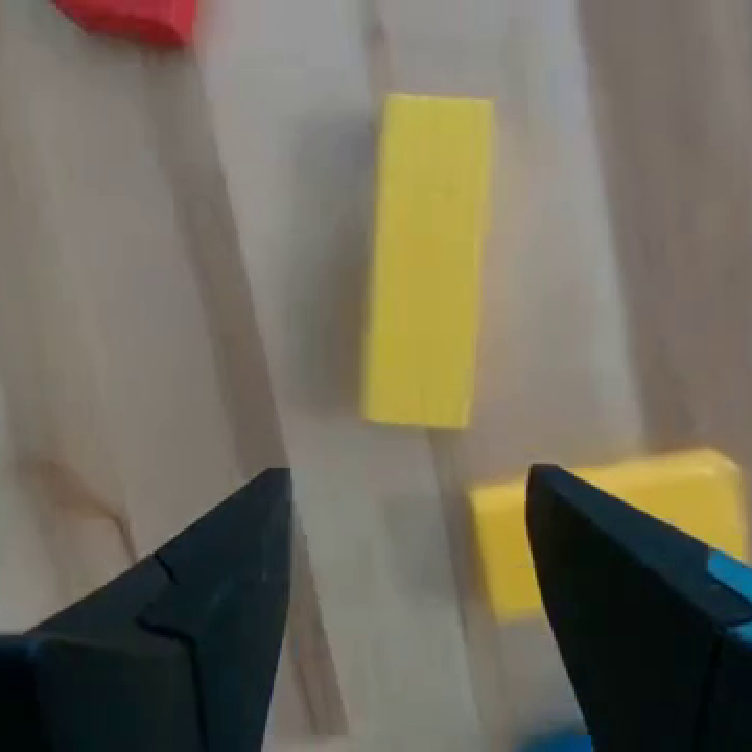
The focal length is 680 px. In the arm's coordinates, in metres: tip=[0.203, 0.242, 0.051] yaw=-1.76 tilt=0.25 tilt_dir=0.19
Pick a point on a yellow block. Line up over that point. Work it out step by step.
Yellow block: pixel (435, 159)
Going straight down, the gripper lands at: (418, 436)
Offset right in the picture ~ 0.003 m
Offset up in the picture ~ 0.061 m
Picture right, in the arm's axes = (cos(yaw), sin(yaw)) = (cos(-1.76), sin(-1.76)) = (-0.188, -0.982)
Picture up, in the arm's axes = (-sin(yaw), cos(yaw)) = (0.982, -0.188)
Move = offset right * picture right + offset up * picture up = 0.003 * (-0.188, -0.982) + 0.061 * (0.982, -0.188) = (0.059, -0.014) m
Goal = tip + move = (0.203, 0.242) + (0.059, -0.014) = (0.262, 0.228) m
Length of the move = sqrt(0.059**2 + (-0.014)**2) = 0.061 m
Lined up already (within 0.02 m)? 0.061 >= 0.02, so no
